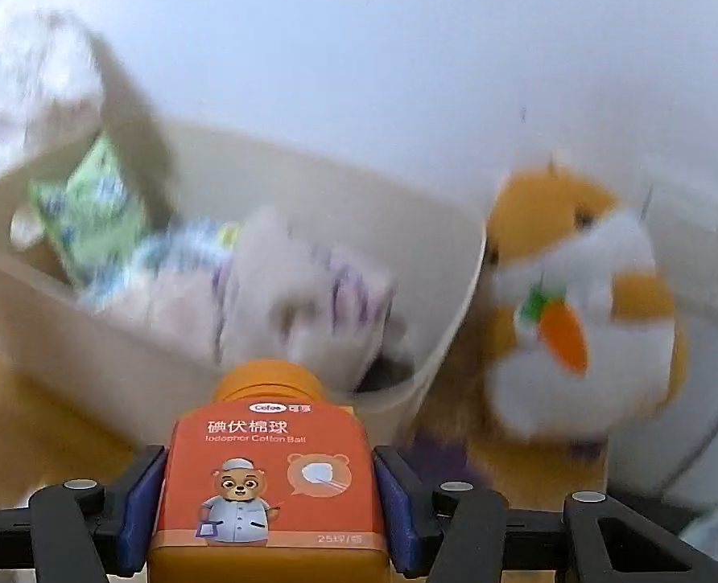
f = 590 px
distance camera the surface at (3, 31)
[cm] 36.6
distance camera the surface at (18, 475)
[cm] 30.2
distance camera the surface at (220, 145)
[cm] 43.9
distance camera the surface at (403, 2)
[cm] 36.2
